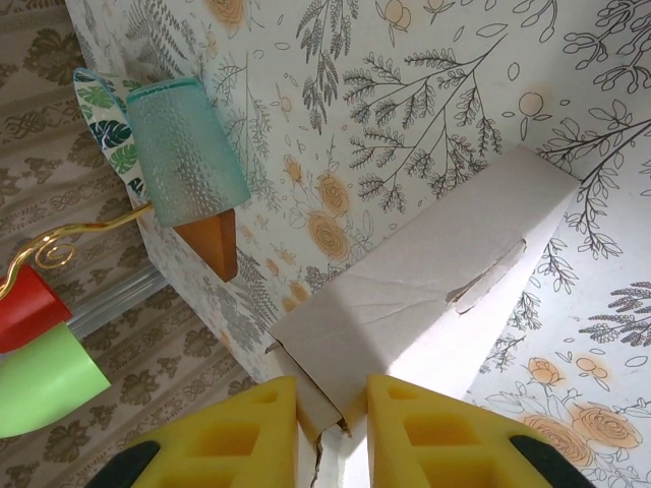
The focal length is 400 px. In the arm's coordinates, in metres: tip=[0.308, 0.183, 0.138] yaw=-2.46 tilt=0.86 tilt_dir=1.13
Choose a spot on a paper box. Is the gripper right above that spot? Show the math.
Paper box: at (417, 314)
Where the gripper would land: (390, 340)
Offset right in the picture ≈ 0.000 m
Offset up in the picture ≈ -0.002 m
Picture right, in the arm's axes = (cos(yaw), sin(yaw)) = (cos(-2.46), sin(-2.46)) = (-0.777, -0.630)
Picture up, in the arm's axes = (-sin(yaw), cos(yaw)) = (0.630, -0.777)
Move = offset right × picture right + offset up × picture up = 0.000 × (-0.777, -0.630) + (-0.002) × (0.630, -0.777) = (-0.001, 0.002) m
Target = tip + move = (0.308, 0.183) + (-0.001, 0.002) = (0.307, 0.185) m
Length of the move = √((-0.001)² + 0.002²) = 0.002 m
Lined up (within 0.02 m)? 0.002 < 0.02, so yes
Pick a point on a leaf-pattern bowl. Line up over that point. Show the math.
Leaf-pattern bowl: at (92, 94)
Where the gripper would land: (390, 340)
Offset right in the picture ≈ -0.383 m
Offset up in the picture ≈ -0.063 m, ignoring height (the point only appears above the landing spot because of the viewpoint)
Picture right, in the arm's axes = (cos(yaw), sin(yaw)) = (cos(-2.46), sin(-2.46)) = (-0.777, -0.630)
Picture up, in the arm's axes = (-sin(yaw), cos(yaw)) = (0.630, -0.777)
Move = offset right × picture right + offset up × picture up = -0.383 × (-0.777, -0.630) + (-0.063) × (0.630, -0.777) = (0.258, 0.290) m
Target = tip + move = (0.308, 0.183) + (0.258, 0.290) = (0.566, 0.473) m
Length of the move = √(0.258² + 0.290²) = 0.388 m
Lined up to begin with (within 0.02 m)? 0.388 ≥ 0.02, so no
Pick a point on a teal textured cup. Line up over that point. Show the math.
Teal textured cup: at (193, 175)
Where the gripper would land: (390, 340)
Offset right in the picture ≈ -0.211 m
Offset up in the picture ≈ -0.072 m, ignoring height (the point only appears above the landing spot because of the viewpoint)
Picture right, in the arm's axes = (cos(yaw), sin(yaw)) = (cos(-2.46), sin(-2.46)) = (-0.777, -0.630)
Picture up, in the arm's axes = (-sin(yaw), cos(yaw)) = (0.630, -0.777)
Move = offset right × picture right + offset up × picture up = -0.211 × (-0.777, -0.630) + (-0.072) × (0.630, -0.777) = (0.119, 0.189) m
Target = tip + move = (0.308, 0.183) + (0.119, 0.189) = (0.427, 0.372) m
Length of the move = √(0.119² + 0.189²) = 0.223 m
Lined up to begin with (within 0.02 m)? 0.223 ≥ 0.02, so no
